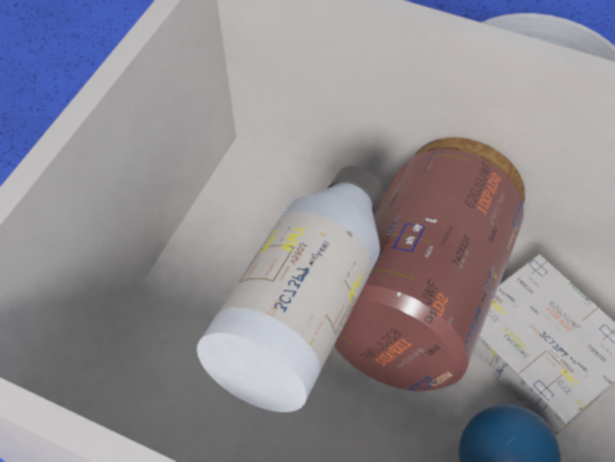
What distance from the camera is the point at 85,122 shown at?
0.39 metres

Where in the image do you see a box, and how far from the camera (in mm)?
[548, 344], 467 mm

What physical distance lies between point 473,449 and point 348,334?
0.309ft

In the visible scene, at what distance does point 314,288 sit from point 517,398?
0.661 ft

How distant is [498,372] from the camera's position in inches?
18.85

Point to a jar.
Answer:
[435, 265]

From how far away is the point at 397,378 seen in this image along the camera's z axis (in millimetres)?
439

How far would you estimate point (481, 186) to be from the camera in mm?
450

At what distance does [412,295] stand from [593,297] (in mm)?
190

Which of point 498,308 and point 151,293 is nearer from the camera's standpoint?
point 498,308

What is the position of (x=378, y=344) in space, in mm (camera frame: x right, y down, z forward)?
(40, 64, 423)

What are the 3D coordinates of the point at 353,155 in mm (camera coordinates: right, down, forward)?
(34, -56, 550)

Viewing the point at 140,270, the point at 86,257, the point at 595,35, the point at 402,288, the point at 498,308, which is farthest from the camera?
the point at 595,35

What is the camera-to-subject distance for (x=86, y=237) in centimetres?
43.1

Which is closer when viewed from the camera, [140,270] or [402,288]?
[402,288]

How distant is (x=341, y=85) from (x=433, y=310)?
179 mm

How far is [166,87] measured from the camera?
18.06 inches

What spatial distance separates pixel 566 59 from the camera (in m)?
0.41

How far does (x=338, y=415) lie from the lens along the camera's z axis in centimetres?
47.3
